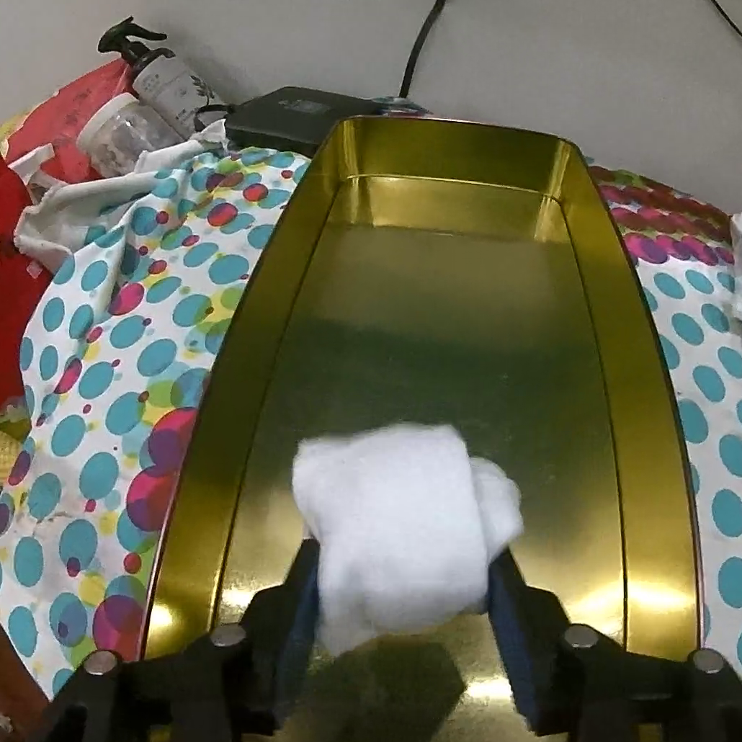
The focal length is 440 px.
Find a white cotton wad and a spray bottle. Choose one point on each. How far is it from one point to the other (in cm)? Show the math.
White cotton wad: at (408, 519), depth: about 11.1 cm
Spray bottle: at (184, 102), depth: about 29.7 cm
Gap in the image plane: about 39.8 cm
Depth gap = 29.7 - 11.1 = 18.6 cm
Total distance = sqrt(gap in the image plane^2 + depth gap^2) = sqrt(39.8^2 + 18.6^2) = 43.9 cm
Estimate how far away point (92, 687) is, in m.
0.055
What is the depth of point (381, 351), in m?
0.200
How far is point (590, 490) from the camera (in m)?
0.169
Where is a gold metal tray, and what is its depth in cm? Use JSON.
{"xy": [444, 271], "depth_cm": 22.7}
